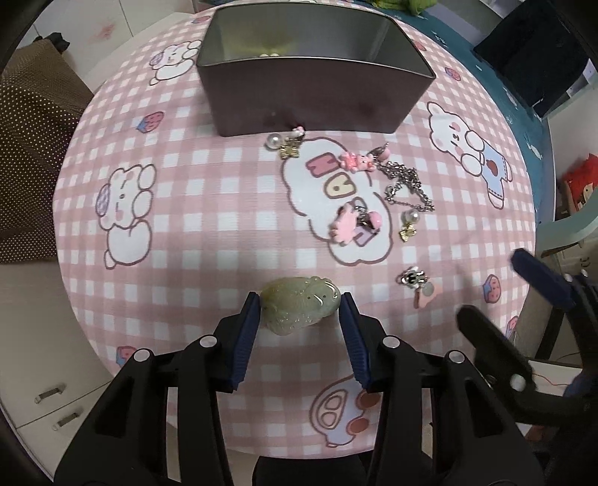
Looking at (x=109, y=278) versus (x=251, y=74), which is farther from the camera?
(x=109, y=278)

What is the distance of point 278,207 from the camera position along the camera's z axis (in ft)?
0.469

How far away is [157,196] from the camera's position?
0.136 metres

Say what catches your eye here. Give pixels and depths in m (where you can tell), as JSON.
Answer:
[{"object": "silver chain necklace", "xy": [405, 185]}, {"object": "pink paw-shaped charm", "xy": [345, 224], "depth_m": 0.139}, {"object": "pale green carved jade pendant", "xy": [299, 308], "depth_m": 0.111}, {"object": "open dark metal rectangular tin", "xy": [310, 93], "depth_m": 0.115}]

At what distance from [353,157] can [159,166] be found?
141 millimetres

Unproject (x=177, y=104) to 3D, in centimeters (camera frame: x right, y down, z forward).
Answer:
(-10.4, -11.6, 15.0)

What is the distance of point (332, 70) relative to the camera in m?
0.096

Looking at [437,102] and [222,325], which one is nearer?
[222,325]

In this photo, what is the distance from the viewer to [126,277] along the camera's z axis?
125mm

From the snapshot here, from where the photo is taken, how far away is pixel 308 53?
16.0 centimetres

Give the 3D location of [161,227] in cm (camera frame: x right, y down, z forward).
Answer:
(-9.2, -0.9, 13.3)

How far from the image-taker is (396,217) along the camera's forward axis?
0.150 metres

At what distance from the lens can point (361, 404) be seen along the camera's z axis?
124 mm

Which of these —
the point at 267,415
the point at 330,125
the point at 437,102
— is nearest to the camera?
the point at 267,415

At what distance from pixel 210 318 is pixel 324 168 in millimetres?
122

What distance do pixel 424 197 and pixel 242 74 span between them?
14.8 cm

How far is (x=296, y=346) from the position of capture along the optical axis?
0.423 feet

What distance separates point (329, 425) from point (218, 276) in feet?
0.417
